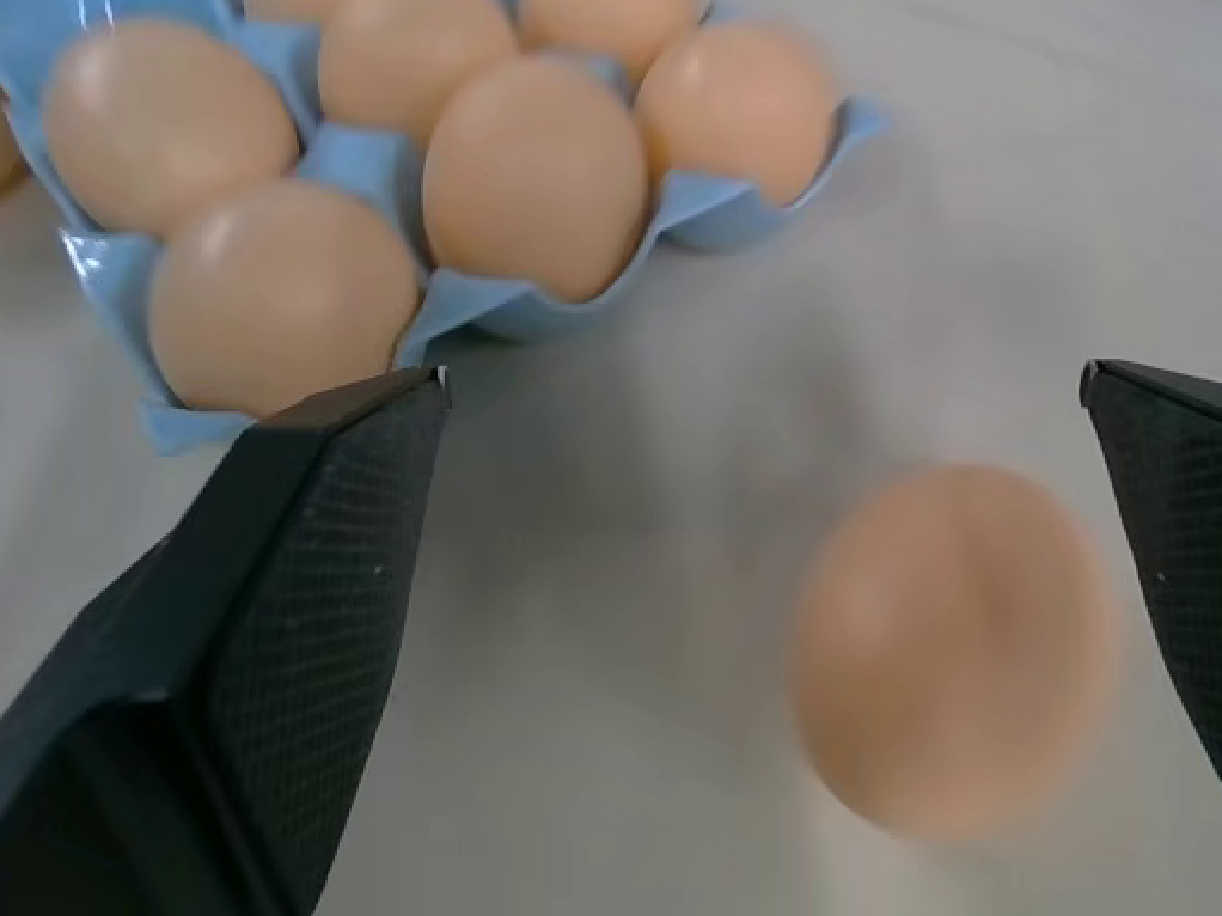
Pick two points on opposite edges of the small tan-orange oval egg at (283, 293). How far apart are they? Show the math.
Actual span ≈ 4.3 cm
Edge pixels: (152, 343), (405, 248)
Span in the image = √((405 - 152)² + (343 - 248)²) = 270 px
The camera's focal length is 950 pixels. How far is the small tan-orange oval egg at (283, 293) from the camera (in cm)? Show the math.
Depth = focal length · actual span / span in the image = 950 · 4.3 / 270 = 15.1 cm
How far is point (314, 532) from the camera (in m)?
0.068
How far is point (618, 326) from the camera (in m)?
0.195
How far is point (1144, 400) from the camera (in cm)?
9.2
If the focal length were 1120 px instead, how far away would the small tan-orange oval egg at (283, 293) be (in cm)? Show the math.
Depth = focal length · actual span / span in the image = 1120 · 4.3 / 270 = 17.8 cm
